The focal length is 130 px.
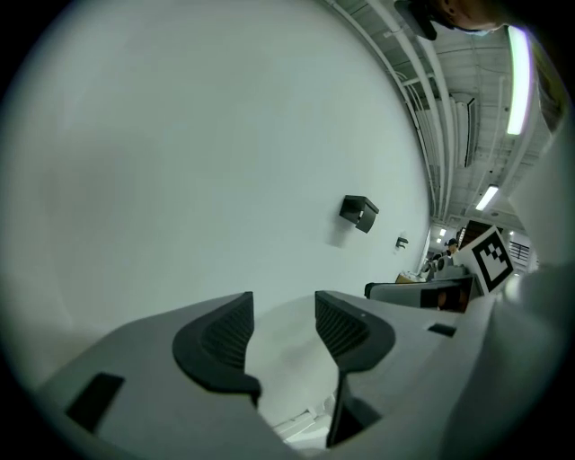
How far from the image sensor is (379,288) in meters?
0.130

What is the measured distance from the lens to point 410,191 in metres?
1.211

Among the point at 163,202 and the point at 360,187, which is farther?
the point at 360,187

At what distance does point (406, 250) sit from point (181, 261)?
8.072 ft

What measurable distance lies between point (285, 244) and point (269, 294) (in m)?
0.209

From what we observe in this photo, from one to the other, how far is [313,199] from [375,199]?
54.2 cm

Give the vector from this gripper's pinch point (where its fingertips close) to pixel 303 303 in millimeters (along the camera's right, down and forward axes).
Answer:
(73, 317, 506)

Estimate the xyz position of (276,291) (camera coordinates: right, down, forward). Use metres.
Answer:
(-0.042, 0.253, 0.512)

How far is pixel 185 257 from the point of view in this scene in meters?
0.324

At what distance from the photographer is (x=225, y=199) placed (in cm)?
35.2

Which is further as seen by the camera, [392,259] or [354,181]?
[392,259]

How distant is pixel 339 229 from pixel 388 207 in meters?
0.628

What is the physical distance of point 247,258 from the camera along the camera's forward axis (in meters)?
0.421

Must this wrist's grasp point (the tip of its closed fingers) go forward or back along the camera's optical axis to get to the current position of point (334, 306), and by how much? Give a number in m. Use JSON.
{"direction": "back", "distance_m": 0.040}

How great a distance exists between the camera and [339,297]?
0.079 m

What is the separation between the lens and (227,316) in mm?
64

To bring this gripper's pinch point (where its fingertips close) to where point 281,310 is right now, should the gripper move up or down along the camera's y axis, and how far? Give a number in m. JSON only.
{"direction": "down", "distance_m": 0.316}

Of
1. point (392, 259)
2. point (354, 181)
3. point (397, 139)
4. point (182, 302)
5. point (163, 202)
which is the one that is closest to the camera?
point (163, 202)

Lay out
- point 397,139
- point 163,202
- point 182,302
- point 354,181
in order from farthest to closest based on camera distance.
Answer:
1. point 397,139
2. point 354,181
3. point 182,302
4. point 163,202

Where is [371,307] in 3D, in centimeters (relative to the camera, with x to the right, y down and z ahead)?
(4.7, 4.4, 6.2)

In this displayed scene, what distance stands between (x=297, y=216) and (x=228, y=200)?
243 mm

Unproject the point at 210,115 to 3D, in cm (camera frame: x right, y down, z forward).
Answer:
(-20.5, -30.4, 27.3)

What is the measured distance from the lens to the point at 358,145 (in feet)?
1.916

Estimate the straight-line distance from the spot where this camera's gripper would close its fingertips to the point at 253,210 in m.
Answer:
0.327

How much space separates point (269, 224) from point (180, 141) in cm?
34.7

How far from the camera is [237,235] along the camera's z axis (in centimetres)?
39.0

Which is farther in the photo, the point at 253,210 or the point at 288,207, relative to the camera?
the point at 288,207
